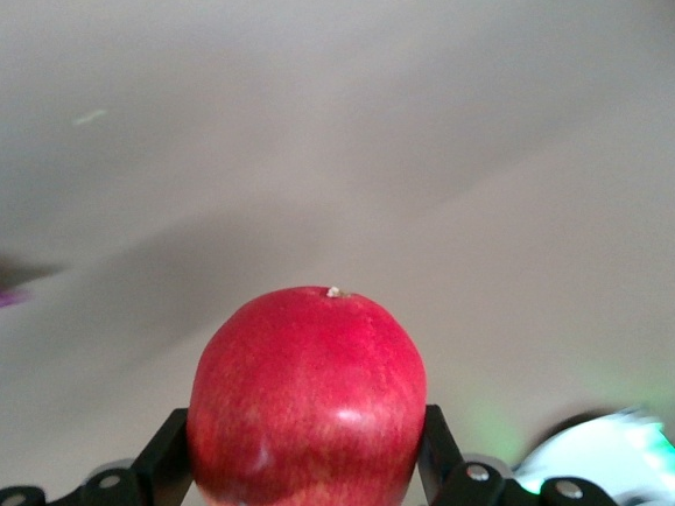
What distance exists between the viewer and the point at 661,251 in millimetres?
419

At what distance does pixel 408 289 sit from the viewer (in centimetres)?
36.4

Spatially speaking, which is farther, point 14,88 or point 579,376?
point 579,376

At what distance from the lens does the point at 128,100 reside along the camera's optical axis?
24.4 centimetres

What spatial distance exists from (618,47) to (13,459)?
21.26 inches

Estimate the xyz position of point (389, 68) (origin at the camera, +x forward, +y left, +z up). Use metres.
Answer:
(0.271, -0.032, 0.111)

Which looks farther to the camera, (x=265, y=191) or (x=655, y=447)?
(x=655, y=447)

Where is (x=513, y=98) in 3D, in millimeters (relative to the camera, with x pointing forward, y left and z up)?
(301, -118, 103)

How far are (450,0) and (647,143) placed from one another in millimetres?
207

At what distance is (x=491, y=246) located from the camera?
36.2cm

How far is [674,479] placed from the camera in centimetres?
48.8

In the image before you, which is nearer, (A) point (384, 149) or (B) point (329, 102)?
(B) point (329, 102)

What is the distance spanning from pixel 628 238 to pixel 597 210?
0.055 meters

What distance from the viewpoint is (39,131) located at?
24.1cm

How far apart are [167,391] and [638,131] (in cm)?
41.6

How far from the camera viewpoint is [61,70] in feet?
0.753

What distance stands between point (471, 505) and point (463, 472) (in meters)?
0.012

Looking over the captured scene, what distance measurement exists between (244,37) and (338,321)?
182 mm

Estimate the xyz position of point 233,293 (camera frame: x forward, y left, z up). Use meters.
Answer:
(0.324, 0.075, -0.029)

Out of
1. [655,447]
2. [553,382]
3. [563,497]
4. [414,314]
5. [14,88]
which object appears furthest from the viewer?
[655,447]

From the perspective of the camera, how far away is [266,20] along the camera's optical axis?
242mm

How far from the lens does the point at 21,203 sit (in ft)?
0.843

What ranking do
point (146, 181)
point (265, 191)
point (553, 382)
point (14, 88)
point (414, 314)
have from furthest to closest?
1. point (553, 382)
2. point (414, 314)
3. point (265, 191)
4. point (146, 181)
5. point (14, 88)
